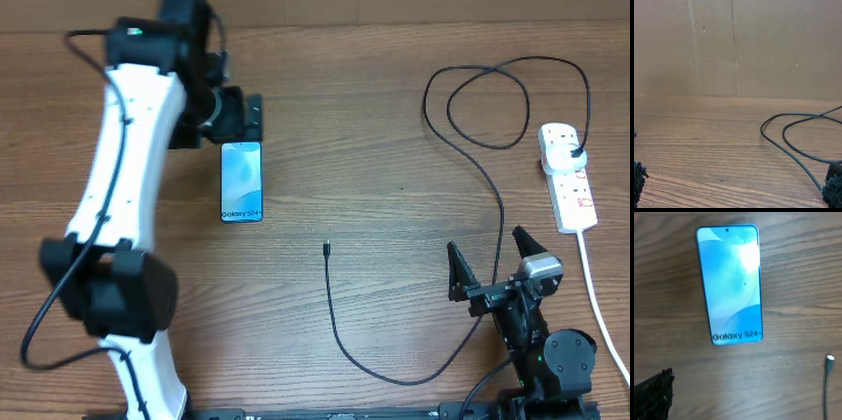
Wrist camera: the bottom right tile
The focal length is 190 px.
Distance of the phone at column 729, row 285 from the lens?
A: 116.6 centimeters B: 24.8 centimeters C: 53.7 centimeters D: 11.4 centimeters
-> B
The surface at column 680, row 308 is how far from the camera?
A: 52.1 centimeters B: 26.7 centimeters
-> B
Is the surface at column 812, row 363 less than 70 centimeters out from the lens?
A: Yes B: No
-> A
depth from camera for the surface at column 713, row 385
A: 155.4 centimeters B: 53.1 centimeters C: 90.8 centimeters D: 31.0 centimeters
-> D
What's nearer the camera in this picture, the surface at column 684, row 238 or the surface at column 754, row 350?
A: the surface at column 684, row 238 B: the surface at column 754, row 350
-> A
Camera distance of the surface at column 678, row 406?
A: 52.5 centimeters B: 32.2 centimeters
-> B
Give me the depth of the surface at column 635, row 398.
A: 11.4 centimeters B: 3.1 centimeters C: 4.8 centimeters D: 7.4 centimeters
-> D
